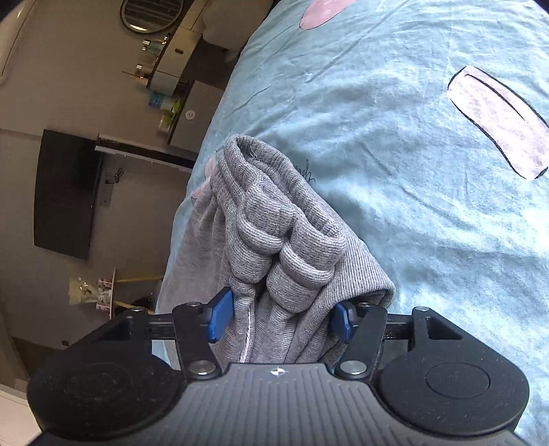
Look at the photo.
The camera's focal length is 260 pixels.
Point (165, 220) appears at a camera distance of 190.4 cm.
Relative to the camera, point (139, 196) sits at a depth of 174.0 cm.
From the lens, point (248, 173) is about 15.1 cm away.
Between point (278, 131) and point (245, 269), the one closer to the camera is point (245, 269).
Of the two, point (175, 188) and point (275, 84), the one nearest the camera is point (275, 84).
